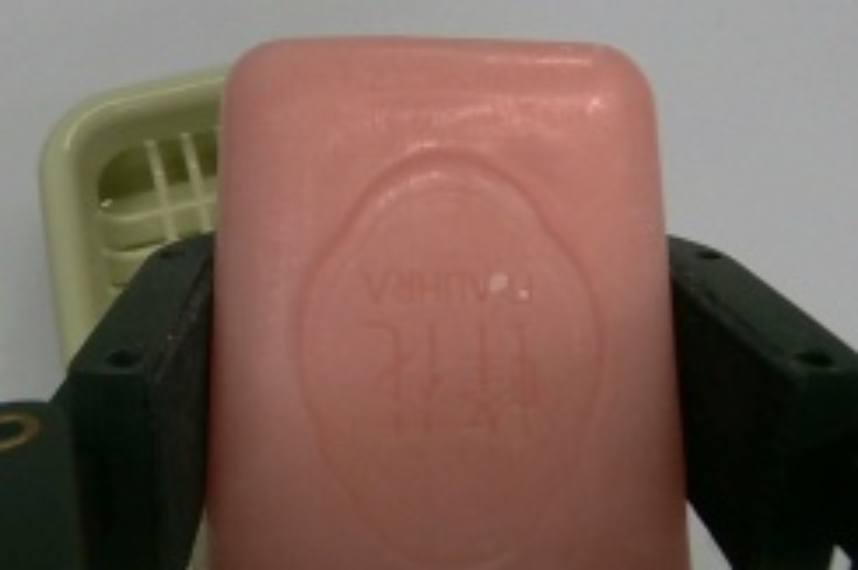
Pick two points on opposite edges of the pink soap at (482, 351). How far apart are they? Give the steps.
Physical span ≈ 4.9 cm
Opposite edges: (215, 351), (670, 351)
Apparent span = 670 - 215 = 455 px
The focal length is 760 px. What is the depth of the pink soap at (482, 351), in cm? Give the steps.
Distance from the camera = focal length · physical span / apparent span = 760 · 4.9 / 455 = 8.2 cm
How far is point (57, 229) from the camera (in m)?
0.168
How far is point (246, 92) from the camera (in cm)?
8.5
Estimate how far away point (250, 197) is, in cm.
8.2
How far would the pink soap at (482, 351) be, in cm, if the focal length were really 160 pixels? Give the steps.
Distance from the camera = focal length · physical span / apparent span = 160 · 4.9 / 455 = 1.7 cm
